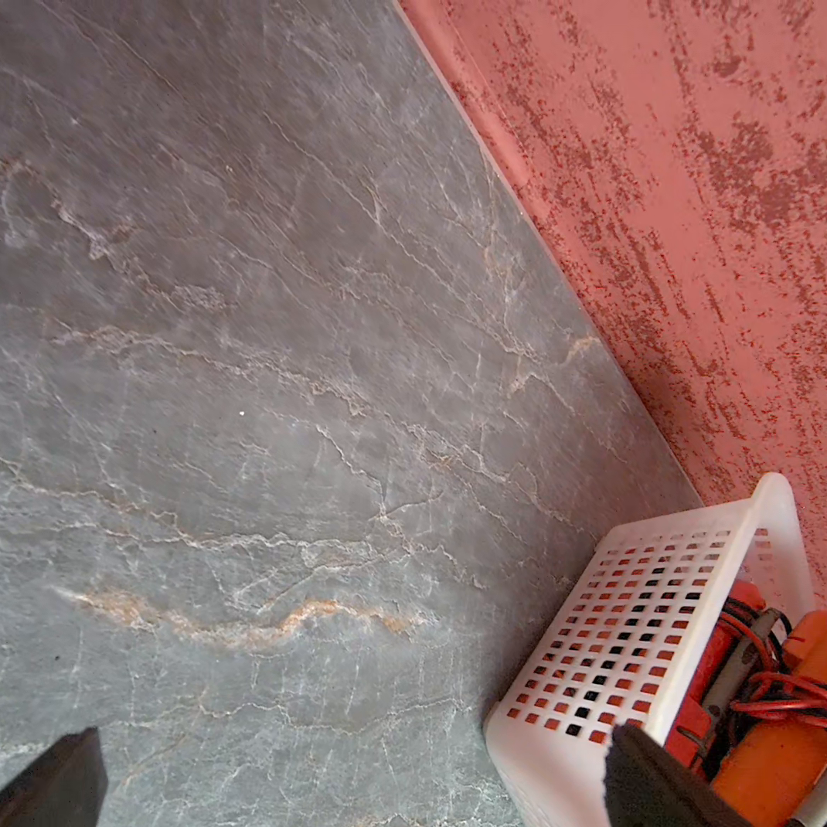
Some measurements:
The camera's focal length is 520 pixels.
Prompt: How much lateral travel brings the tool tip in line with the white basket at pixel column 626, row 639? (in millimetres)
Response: Best guess: 156 millimetres right.

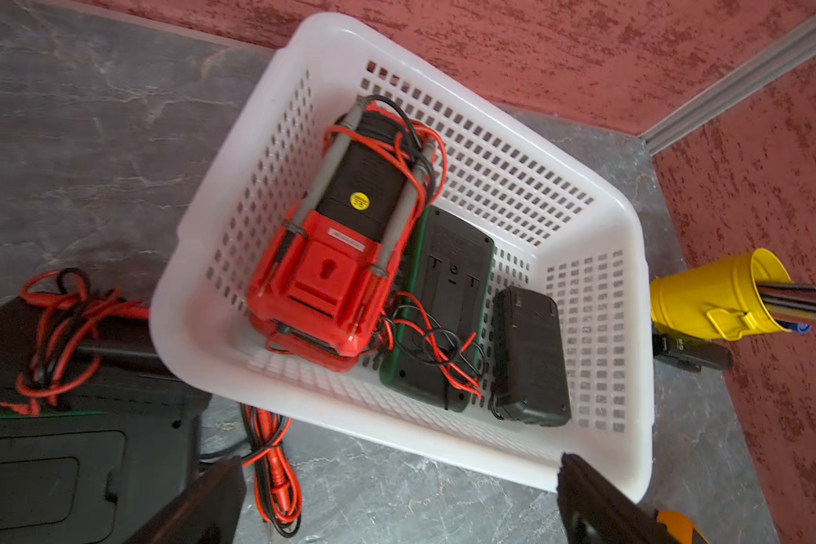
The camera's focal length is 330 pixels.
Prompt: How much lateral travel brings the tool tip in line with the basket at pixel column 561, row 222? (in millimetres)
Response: Best guess: 177 millimetres right.

